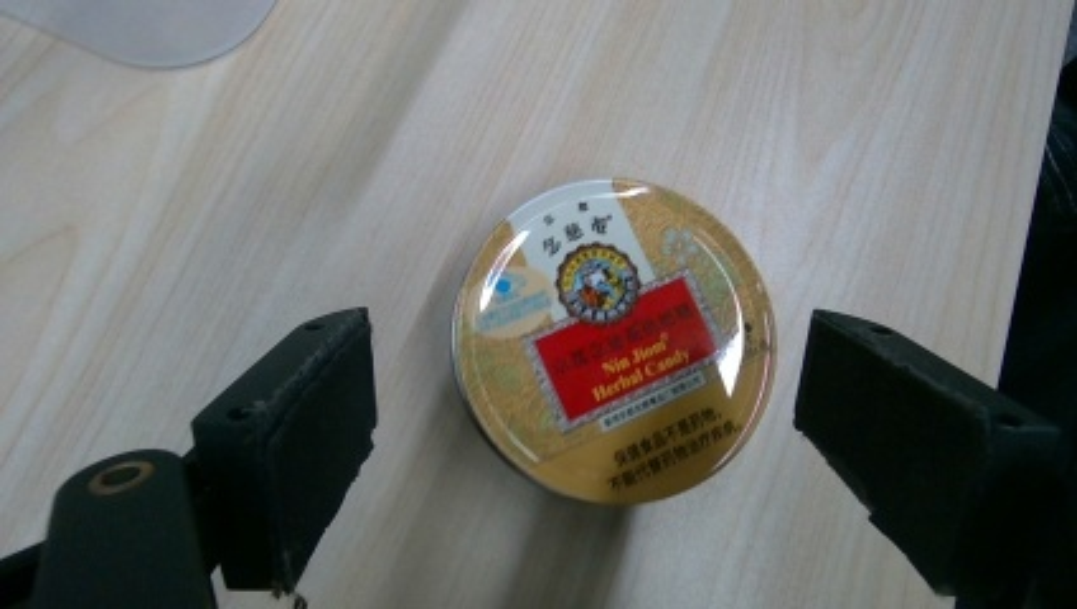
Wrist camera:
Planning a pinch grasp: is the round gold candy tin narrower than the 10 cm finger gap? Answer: yes
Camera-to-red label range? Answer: about 11.6 cm
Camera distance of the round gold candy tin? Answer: about 11.8 cm
